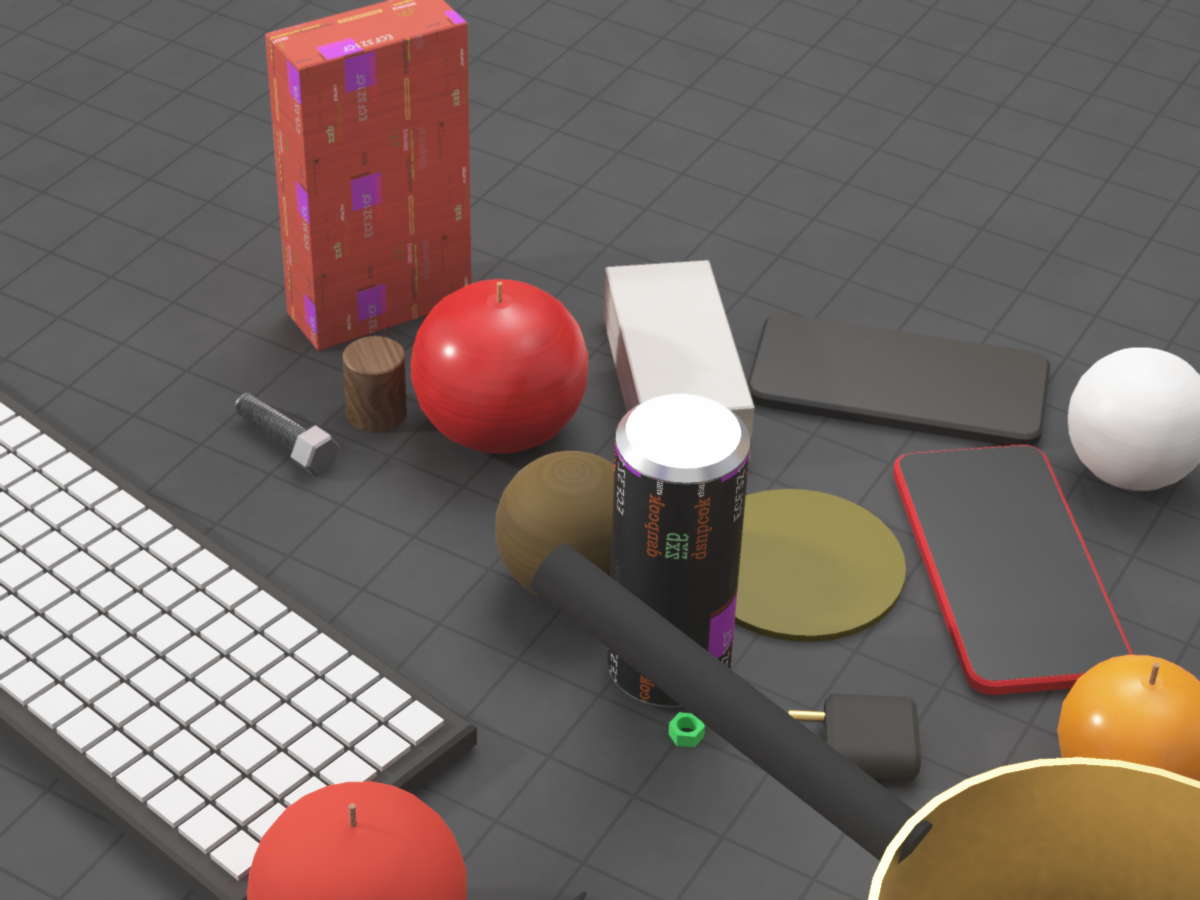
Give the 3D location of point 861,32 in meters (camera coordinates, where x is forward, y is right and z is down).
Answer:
(1.410, 0.159, -0.254)

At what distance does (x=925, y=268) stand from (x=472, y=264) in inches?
9.43

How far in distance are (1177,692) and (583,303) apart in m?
0.405

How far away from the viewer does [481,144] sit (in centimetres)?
130.6

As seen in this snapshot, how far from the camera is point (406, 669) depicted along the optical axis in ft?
3.259

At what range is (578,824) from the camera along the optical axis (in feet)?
3.052

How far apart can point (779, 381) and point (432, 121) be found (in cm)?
21.1

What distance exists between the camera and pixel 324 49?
1.066 m

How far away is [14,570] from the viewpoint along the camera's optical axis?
3.312 ft

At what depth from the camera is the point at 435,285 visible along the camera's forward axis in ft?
3.853

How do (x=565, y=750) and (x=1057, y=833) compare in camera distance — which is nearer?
(x=1057, y=833)

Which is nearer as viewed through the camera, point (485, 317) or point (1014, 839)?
point (1014, 839)

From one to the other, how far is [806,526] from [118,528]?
0.311 metres

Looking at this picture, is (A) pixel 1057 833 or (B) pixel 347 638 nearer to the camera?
(A) pixel 1057 833

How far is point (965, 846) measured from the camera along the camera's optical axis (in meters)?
0.847

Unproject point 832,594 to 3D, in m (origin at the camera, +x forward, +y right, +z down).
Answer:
(1.029, 0.103, 0.064)

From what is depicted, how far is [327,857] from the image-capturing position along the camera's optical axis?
822mm
